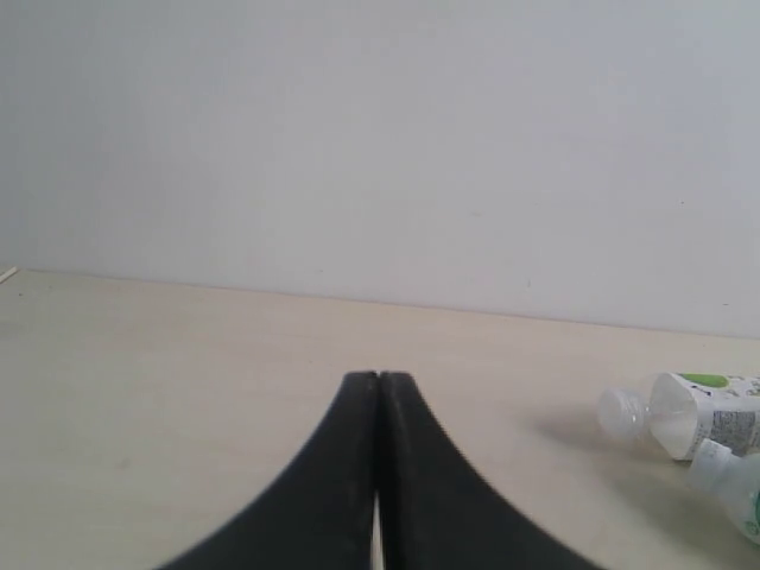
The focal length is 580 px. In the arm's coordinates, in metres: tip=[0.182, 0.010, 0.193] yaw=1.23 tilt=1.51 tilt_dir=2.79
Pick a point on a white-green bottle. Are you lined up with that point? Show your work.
White-green bottle: at (690, 409)
Where the gripper would land, going straight down: below the image
Offset right in the image ≈ 0.272 m
Offset up in the image ≈ 0.289 m
Image right, in the arm's axes = (cos(yaw), sin(yaw)) = (cos(1.23), sin(1.23)) = (0.334, 0.942)
Image up, in the arm's axes = (-sin(yaw), cos(yaw)) = (-0.942, 0.334)
Move = offset right · image right + offset up · image up = 0.272 · (0.334, 0.942) + 0.289 · (-0.942, 0.334) = (-0.181, 0.353) m
Goal = tip + move = (0.182, 0.010) + (-0.181, 0.353) = (0.001, 0.363) m
Distance to move = √((-0.181)² + 0.353²) = 0.397 m
Lined up (within 0.02 m)? 0.397 ≥ 0.02, so no
